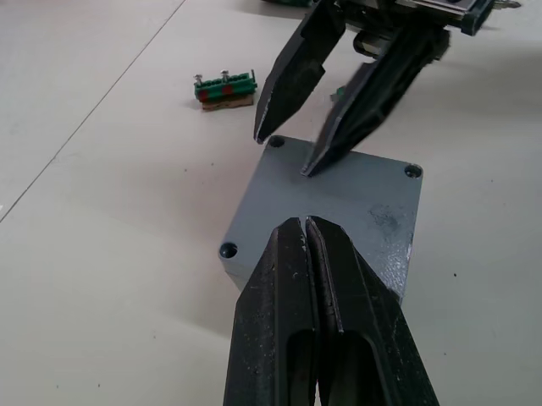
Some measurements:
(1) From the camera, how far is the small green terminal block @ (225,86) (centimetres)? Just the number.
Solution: 25.8
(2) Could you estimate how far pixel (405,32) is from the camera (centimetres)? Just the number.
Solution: 13.3
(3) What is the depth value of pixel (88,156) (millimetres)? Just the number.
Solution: 262
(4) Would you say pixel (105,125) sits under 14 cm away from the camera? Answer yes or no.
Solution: no
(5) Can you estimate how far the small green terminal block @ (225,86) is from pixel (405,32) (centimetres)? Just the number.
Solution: 15.6
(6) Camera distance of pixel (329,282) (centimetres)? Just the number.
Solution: 6.5
